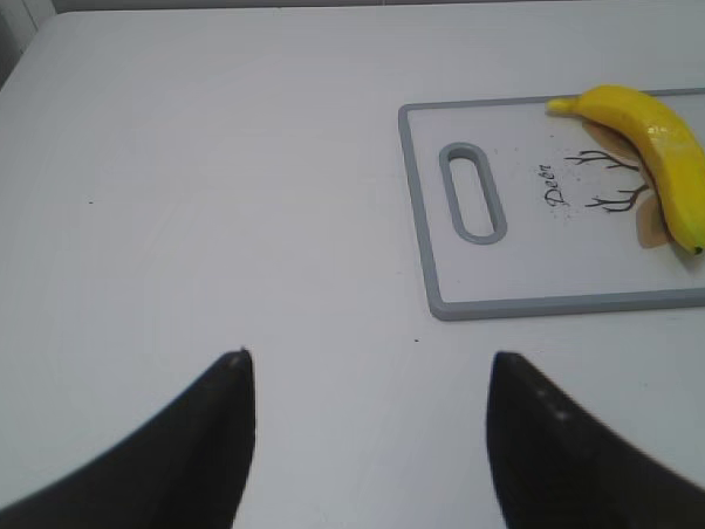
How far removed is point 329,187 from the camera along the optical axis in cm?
47.0

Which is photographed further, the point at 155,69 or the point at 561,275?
the point at 155,69

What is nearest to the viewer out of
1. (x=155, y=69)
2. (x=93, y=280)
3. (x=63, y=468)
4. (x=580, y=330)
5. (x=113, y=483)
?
(x=113, y=483)

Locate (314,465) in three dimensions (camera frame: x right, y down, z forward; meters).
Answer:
(-0.022, 0.115, 0.336)

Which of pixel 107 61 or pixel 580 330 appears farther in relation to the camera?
pixel 107 61

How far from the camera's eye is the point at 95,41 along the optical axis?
2.015ft

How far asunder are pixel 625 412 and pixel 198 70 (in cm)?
48.2

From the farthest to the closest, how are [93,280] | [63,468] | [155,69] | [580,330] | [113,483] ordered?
[155,69] → [93,280] → [580,330] → [63,468] → [113,483]

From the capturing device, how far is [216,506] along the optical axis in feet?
0.32

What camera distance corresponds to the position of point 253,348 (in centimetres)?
38.2

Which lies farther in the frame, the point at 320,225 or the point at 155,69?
the point at 155,69

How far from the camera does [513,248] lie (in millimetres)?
420

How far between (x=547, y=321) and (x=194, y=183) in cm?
29.6

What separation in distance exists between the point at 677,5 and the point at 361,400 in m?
0.57

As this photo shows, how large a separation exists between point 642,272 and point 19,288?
44.1cm

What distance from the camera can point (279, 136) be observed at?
51.1 centimetres

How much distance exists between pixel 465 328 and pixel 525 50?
33.9cm

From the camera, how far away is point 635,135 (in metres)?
0.47

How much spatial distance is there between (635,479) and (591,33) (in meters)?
0.62

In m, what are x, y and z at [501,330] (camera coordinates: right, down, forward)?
(0.100, 0.044, 0.386)

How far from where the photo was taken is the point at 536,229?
43.0 centimetres

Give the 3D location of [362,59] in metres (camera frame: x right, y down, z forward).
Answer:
(0.010, -0.210, 0.580)

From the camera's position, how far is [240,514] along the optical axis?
12.63 inches
